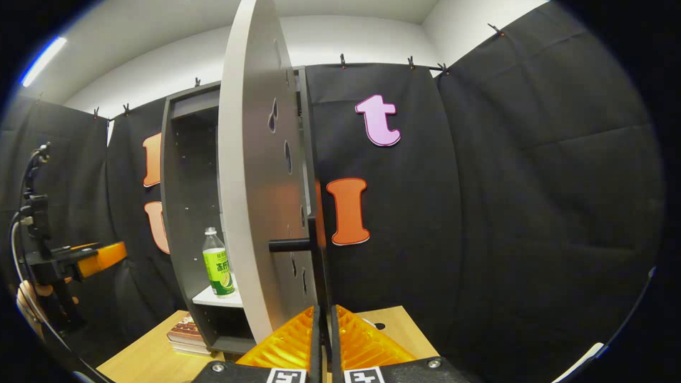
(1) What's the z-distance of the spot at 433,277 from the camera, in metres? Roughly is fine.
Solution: Around 0.91 m.
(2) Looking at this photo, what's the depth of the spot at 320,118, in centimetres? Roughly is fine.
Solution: Around 92 cm.
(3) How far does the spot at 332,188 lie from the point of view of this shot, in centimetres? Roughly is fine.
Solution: Around 91 cm.
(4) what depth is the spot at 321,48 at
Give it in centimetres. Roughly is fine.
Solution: Around 130 cm.
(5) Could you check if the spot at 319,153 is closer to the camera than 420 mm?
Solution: Nope.
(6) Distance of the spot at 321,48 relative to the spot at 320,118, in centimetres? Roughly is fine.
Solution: Around 87 cm.
